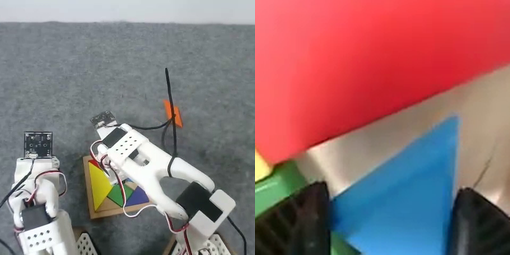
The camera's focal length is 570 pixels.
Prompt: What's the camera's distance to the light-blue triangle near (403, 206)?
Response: 10.8 cm

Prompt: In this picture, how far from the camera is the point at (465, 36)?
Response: 10.2 cm

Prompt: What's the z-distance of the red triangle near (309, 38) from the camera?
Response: 10.2 cm

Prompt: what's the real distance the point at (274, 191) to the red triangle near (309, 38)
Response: 3.6 cm

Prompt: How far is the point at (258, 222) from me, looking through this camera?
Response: 10.8 cm

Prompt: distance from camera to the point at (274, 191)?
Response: 12.1 cm

